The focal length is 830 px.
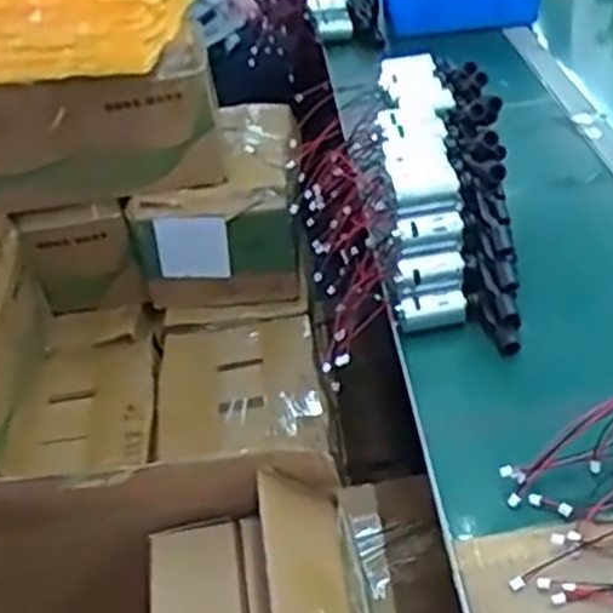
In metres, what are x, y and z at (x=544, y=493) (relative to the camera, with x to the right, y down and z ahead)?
(0.182, 0.142, 0.607)

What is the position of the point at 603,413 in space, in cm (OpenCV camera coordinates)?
(21.6, 7.7, 57.8)

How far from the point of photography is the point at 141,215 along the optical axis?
1211 millimetres

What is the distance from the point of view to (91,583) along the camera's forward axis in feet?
2.541

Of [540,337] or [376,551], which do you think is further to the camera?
[376,551]

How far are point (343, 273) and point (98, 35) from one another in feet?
1.366

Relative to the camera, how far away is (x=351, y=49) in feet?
4.985

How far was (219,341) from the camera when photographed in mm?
1249

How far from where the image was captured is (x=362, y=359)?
136.7cm

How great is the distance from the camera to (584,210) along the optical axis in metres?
0.927

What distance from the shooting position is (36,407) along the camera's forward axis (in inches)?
46.33

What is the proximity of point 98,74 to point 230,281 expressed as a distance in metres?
0.348

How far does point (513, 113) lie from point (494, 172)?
43.6cm

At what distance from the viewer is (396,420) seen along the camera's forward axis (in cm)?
133.2

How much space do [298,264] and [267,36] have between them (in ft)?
2.088

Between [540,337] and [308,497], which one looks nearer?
[308,497]

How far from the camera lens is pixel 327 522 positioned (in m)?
0.673

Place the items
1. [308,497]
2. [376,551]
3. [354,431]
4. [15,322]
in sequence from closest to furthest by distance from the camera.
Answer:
[308,497] → [376,551] → [15,322] → [354,431]

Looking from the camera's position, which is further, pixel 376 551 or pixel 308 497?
pixel 376 551

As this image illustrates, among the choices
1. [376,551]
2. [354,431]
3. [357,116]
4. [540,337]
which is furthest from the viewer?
[354,431]

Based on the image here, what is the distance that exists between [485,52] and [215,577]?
3.147 ft

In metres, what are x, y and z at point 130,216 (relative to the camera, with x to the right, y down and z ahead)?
(-0.242, -0.122, 1.208)

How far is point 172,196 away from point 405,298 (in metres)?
0.549
